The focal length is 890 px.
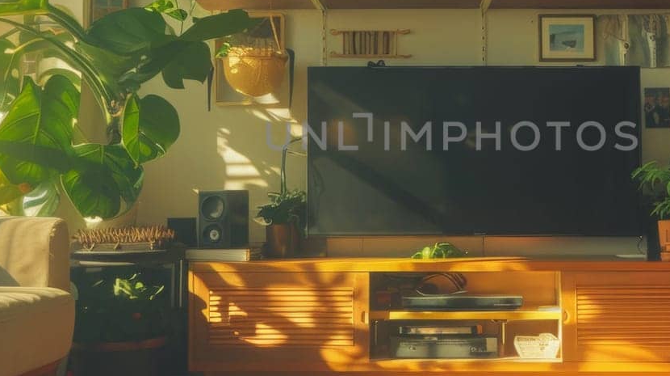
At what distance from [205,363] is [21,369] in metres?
0.86

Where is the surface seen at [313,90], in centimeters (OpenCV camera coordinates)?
(-8, -39, 352)

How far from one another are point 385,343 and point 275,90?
111 cm

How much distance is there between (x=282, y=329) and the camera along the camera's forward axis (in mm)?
3242

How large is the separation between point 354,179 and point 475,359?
2.73 feet

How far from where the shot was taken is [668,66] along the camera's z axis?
137 inches

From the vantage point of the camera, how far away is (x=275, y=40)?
3675 mm

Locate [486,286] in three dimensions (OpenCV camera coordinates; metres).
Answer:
(0.60, 0.39, 3.50)

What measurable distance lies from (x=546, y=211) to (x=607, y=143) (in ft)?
1.18

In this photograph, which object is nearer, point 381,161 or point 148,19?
point 148,19

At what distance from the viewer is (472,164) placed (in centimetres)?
344

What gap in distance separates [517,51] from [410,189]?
74 cm

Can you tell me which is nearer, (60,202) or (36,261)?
(36,261)

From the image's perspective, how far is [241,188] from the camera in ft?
12.3

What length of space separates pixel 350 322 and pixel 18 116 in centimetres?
129

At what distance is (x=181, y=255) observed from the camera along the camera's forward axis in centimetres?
332

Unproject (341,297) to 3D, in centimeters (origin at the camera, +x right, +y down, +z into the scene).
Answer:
(3, 39, 322)

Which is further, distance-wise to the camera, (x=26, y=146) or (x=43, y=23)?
(x=43, y=23)

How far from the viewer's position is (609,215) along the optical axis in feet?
11.0

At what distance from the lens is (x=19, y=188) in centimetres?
312

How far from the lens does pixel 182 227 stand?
3550mm
